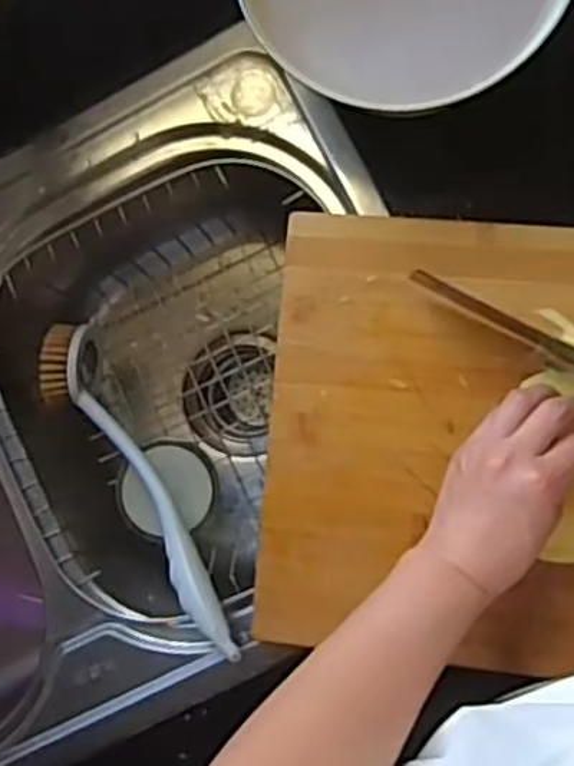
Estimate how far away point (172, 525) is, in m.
0.65
